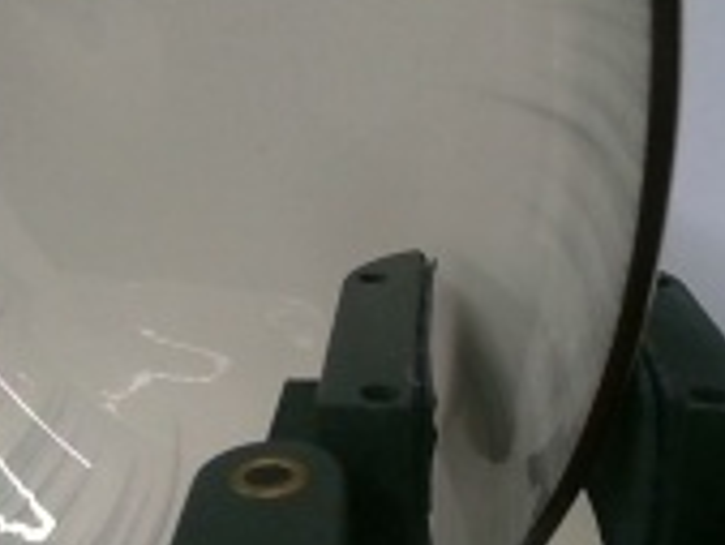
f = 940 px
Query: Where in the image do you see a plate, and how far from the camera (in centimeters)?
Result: (233, 100), 14.3 cm
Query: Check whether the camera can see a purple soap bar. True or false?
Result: False
